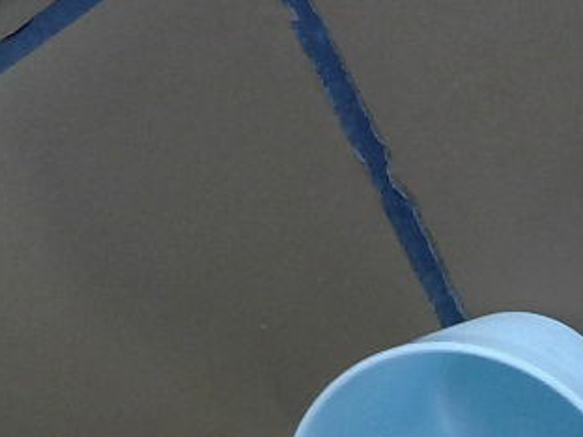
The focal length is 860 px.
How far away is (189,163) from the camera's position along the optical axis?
0.950ft

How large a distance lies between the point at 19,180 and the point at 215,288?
85 mm

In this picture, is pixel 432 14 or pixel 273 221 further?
pixel 273 221

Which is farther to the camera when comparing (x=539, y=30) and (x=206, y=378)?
(x=206, y=378)

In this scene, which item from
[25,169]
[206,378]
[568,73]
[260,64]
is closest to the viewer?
[568,73]

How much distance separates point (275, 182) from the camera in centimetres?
27.7

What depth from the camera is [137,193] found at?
0.30 meters

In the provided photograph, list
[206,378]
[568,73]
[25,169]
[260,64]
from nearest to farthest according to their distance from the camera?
[568,73]
[260,64]
[206,378]
[25,169]

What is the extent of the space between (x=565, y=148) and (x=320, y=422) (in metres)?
0.11

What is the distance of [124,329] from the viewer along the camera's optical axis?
0.31 meters

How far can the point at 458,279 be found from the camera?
255 millimetres

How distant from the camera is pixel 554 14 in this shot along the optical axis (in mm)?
235

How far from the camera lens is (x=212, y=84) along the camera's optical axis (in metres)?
0.28

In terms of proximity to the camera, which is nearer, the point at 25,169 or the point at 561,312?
the point at 561,312

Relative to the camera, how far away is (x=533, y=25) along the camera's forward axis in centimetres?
23.7

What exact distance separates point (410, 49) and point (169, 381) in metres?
0.14

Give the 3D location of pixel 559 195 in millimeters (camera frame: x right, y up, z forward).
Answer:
(76, 7, 240)

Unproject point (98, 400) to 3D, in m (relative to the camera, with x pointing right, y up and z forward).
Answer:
(-0.067, -0.063, 0.315)

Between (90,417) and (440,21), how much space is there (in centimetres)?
18.4

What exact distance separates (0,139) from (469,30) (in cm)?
17.4

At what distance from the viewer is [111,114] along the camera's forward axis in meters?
0.30

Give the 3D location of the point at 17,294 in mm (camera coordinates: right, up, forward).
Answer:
(-97, -27, 325)

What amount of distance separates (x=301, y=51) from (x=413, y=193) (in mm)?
57
